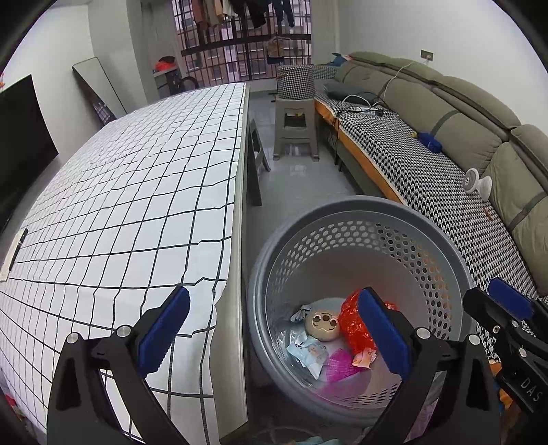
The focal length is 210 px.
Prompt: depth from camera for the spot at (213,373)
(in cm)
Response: Estimated at 11.9cm.

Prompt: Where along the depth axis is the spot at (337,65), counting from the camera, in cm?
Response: Looks like 219.6cm.

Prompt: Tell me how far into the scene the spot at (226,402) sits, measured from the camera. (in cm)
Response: It's roughly 10.4cm from the lens.

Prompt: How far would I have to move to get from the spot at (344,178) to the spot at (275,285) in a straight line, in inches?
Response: Best guess: 53.9in.

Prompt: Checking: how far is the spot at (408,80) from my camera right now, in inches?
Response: Estimated at 43.7in.

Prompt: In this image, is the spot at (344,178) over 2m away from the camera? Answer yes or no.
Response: No.

